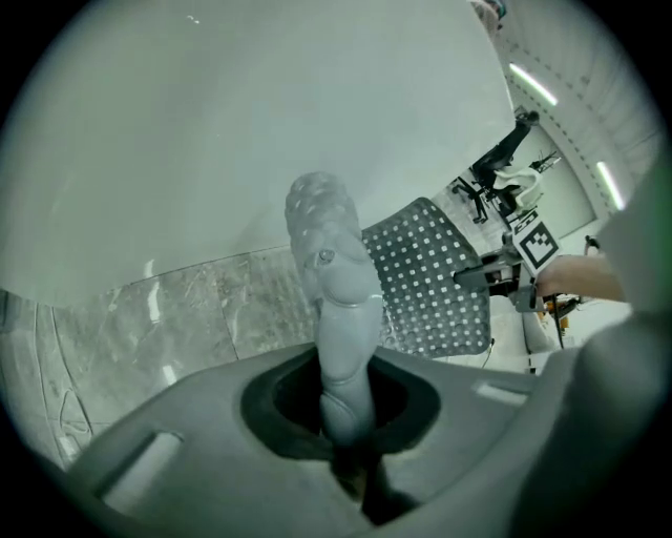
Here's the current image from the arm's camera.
- Please report the distance between the lens and the spot at pixel x=217, y=354. (in centimetres) No need to be exact. Answer in a sentence.
- The camera sees the spot at pixel x=217, y=354 at a depth of 29 centimeters.
- Of the spot at pixel x=454, y=210 and the spot at pixel x=205, y=317, which is a longer way from the camera? Answer in a sentence.
- Depth comparison of the spot at pixel x=454, y=210 and the spot at pixel x=205, y=317: the farther is the spot at pixel x=454, y=210.
- How far do you reckon the spot at pixel x=194, y=293 is from the spot at pixel x=328, y=117? (in centimetres) No need to be exact. Answer in a sentence.
- The distance of the spot at pixel x=194, y=293 from the spot at pixel x=328, y=117 is about 46 centimeters.
- Verify: the spot at pixel x=190, y=314 has smaller depth from the camera than the spot at pixel x=251, y=157. Yes or no?
- no
- Identify the one closer to the camera: the spot at pixel x=328, y=117 or the spot at pixel x=194, y=293. Answer in a sentence.
- Of the spot at pixel x=328, y=117 and the spot at pixel x=194, y=293, the one in front from the camera's view is the spot at pixel x=328, y=117.
